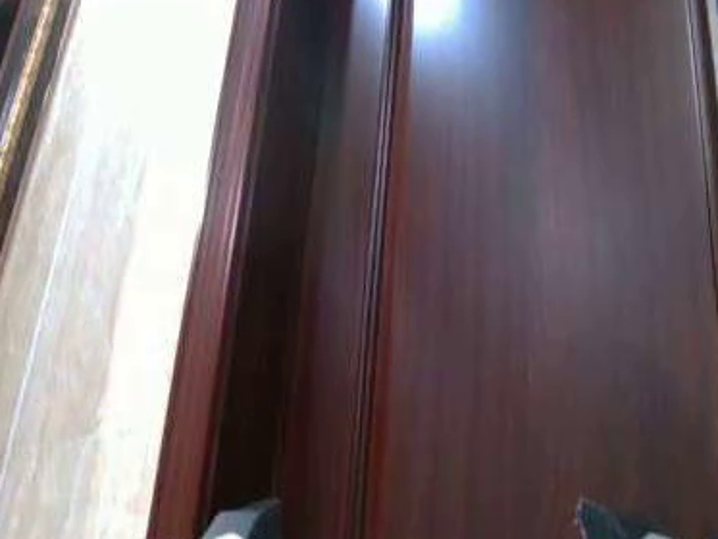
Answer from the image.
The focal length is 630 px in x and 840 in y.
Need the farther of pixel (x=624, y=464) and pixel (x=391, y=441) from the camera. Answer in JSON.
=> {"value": "pixel (x=391, y=441)"}
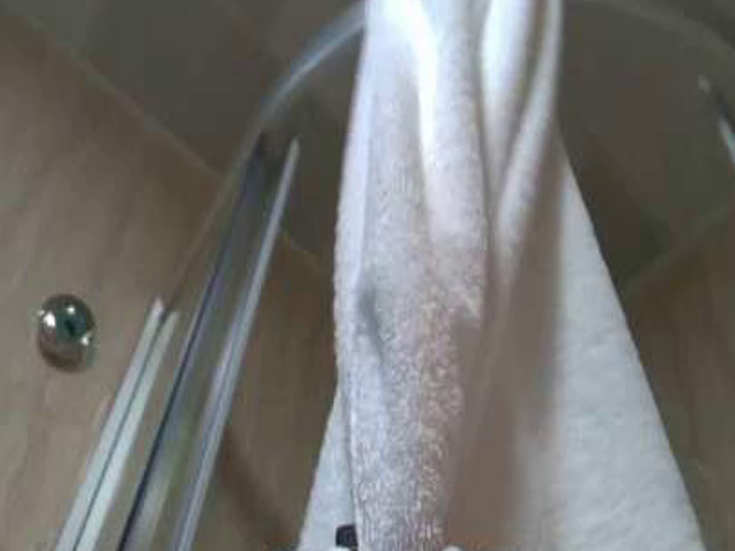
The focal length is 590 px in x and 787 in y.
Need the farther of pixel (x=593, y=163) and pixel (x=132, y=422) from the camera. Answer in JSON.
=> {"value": "pixel (x=593, y=163)"}
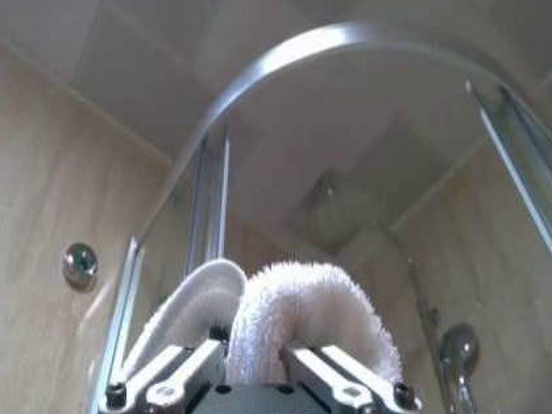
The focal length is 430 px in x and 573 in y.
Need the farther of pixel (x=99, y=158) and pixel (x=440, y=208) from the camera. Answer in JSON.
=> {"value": "pixel (x=440, y=208)"}
